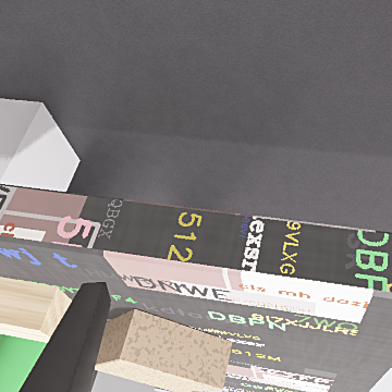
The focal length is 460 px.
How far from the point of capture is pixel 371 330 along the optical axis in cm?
21.8

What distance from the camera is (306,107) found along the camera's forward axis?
1406mm

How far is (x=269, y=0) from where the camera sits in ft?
3.686

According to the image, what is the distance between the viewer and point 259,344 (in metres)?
0.290

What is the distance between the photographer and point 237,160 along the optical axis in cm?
174.3

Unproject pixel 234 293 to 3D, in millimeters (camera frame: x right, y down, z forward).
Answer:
(18, 46, 215)

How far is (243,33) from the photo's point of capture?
122.9 cm

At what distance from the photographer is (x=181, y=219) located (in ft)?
0.696

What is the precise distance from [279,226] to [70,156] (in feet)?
6.011

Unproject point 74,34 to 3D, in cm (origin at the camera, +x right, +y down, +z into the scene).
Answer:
(-35.3, -47.3, 139.5)

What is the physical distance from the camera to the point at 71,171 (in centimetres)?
196.4

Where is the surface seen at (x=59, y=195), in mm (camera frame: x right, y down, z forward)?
(-65, 0, 231)

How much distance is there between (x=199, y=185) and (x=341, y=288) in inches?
70.43

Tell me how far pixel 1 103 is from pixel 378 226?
61.08 inches

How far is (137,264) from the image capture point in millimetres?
210
